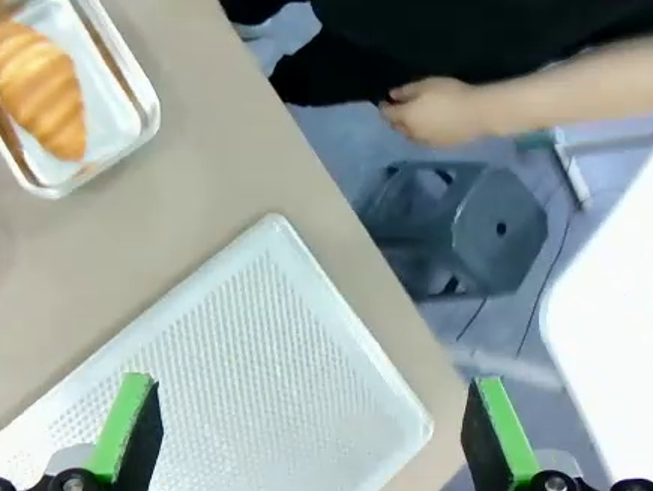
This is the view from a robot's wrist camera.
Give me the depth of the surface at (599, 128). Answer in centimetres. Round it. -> I'd say 199 centimetres.
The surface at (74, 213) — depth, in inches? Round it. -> I'd estimate 17 inches.
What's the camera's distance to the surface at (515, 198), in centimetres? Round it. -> It's roughly 125 centimetres from the lens.
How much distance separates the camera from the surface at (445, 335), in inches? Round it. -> 66 inches or so.
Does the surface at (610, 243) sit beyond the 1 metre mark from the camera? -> Nope.
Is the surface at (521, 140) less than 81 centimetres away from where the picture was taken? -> Nope.
